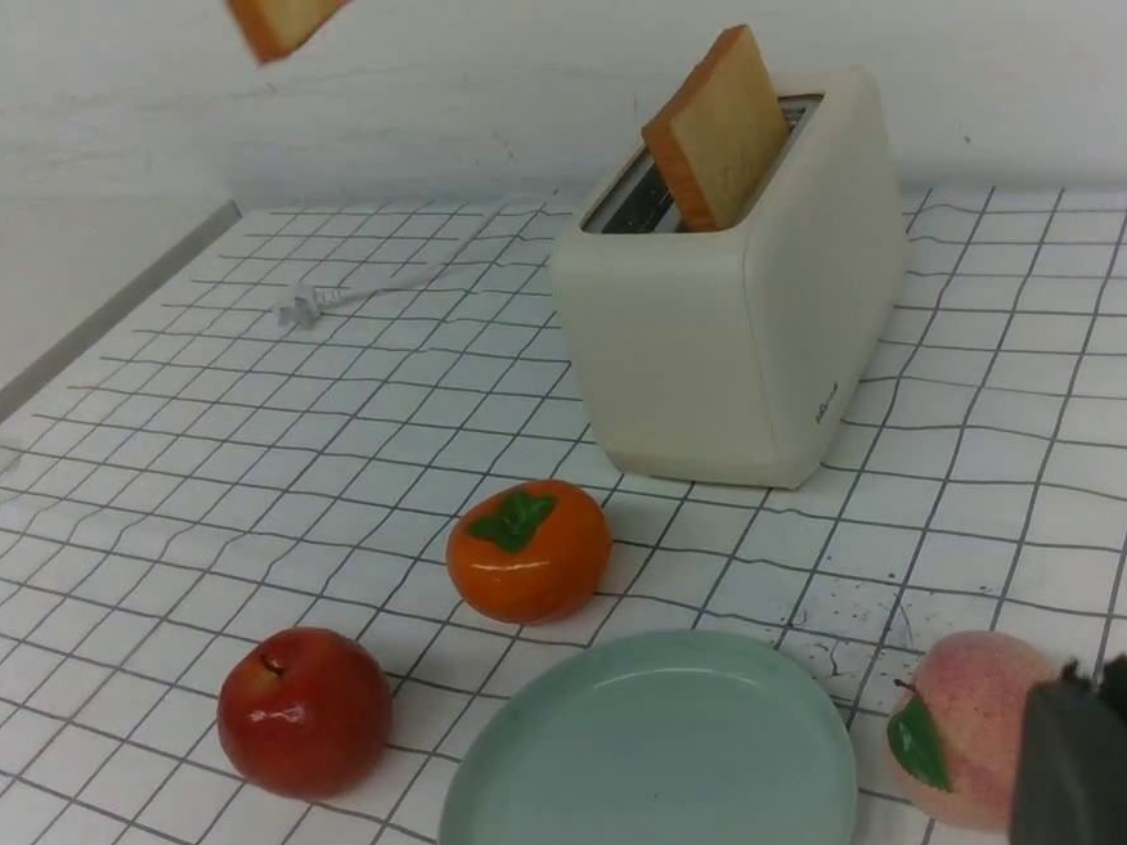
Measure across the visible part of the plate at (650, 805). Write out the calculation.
Physical size: about 18.4 cm
Opposite edges: (453, 778), (854, 778)
Apparent size = 854 - 453 = 401 px
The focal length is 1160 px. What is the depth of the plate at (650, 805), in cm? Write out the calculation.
Depth = focal length * physical size / apparent size = 1160 * 18.4 / 401 = 53.2 cm
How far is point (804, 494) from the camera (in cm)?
65.3
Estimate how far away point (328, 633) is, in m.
0.577
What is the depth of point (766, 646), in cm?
55.1
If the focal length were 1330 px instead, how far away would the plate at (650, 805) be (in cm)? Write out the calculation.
Depth = focal length * physical size / apparent size = 1330 * 18.4 / 401 = 61.0 cm
